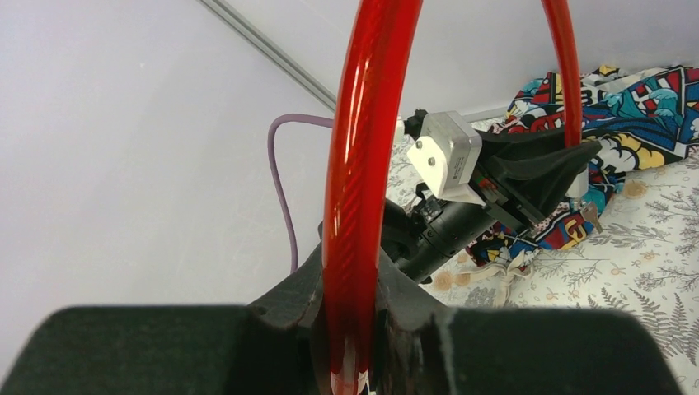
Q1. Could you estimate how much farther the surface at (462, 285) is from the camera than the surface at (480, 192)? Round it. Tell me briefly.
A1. About 0.34 meters further away.

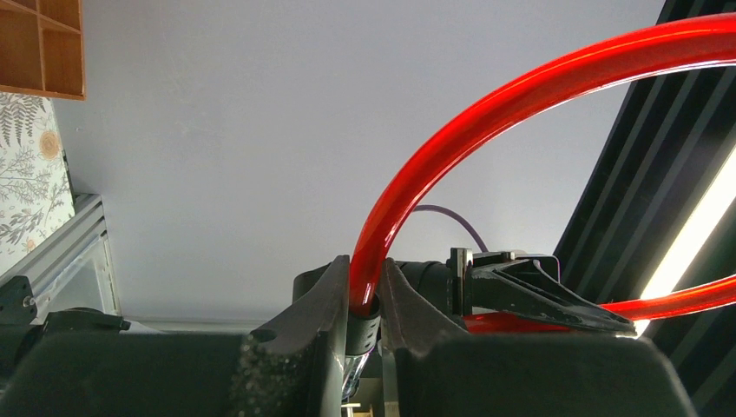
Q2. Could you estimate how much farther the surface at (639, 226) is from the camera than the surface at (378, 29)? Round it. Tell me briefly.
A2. About 1.20 meters further away.

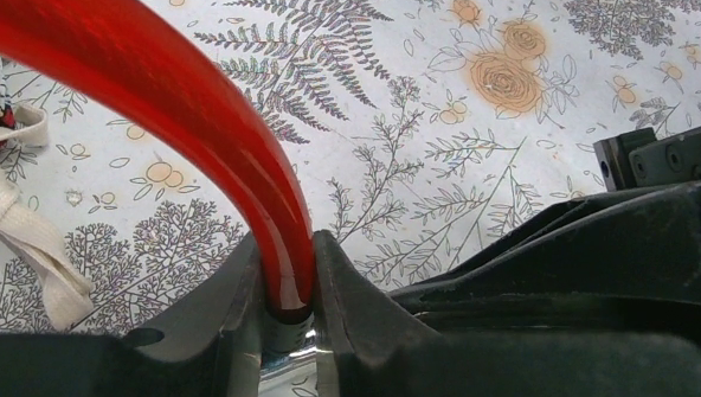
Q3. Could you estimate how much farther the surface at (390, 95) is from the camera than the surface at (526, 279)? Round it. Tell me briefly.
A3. About 0.13 meters further away.

